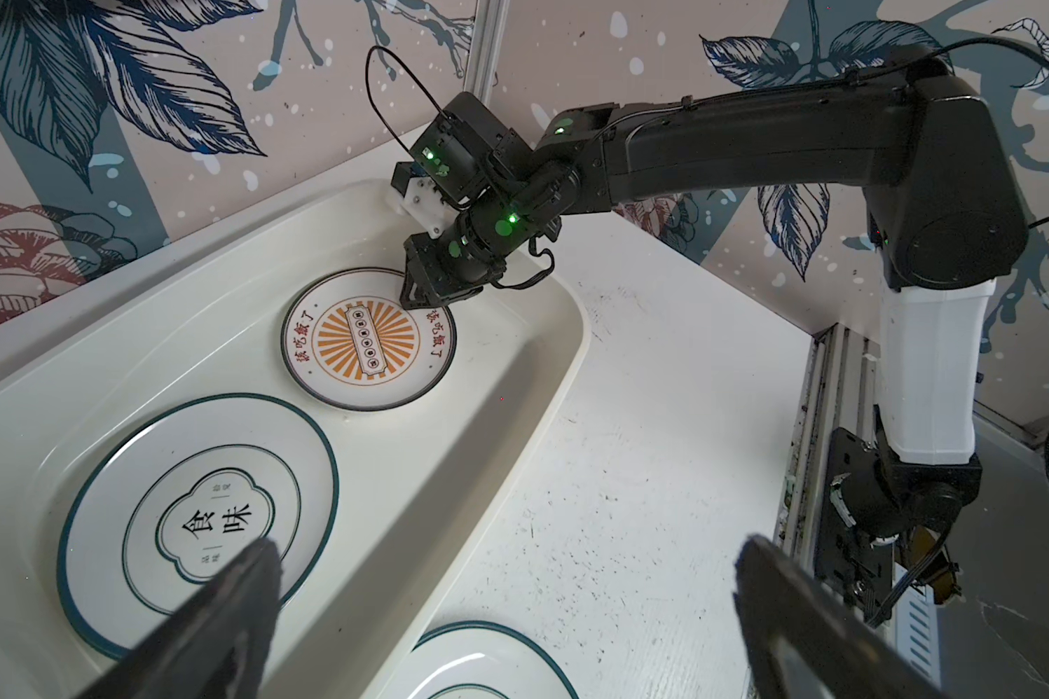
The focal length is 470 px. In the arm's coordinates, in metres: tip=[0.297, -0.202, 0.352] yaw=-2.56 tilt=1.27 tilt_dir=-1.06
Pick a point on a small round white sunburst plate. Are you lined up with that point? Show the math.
Small round white sunburst plate: at (366, 354)
Where the gripper would land if lowered vertically: below the picture
Error right in the picture ≈ -0.078 m
Error up in the picture ≈ 0.284 m
Picture right, in the arm's axes = (cos(yaw), sin(yaw)) = (cos(-2.56), sin(-2.56)) = (-0.836, -0.549)
Picture up, in the arm's axes = (-sin(yaw), cos(yaw)) = (0.549, -0.836)
Move = error right × picture right + error up × picture up = -0.078 × (-0.836, -0.549) + 0.284 × (0.549, -0.836) = (0.221, -0.195) m
Goal = tip + move = (0.297, -0.202) + (0.221, -0.195) = (0.518, -0.397) m
Distance to move = √(0.221² + (-0.195)²) = 0.295 m
Lined up (within 0.02 m)? 0.295 ≥ 0.02, so no
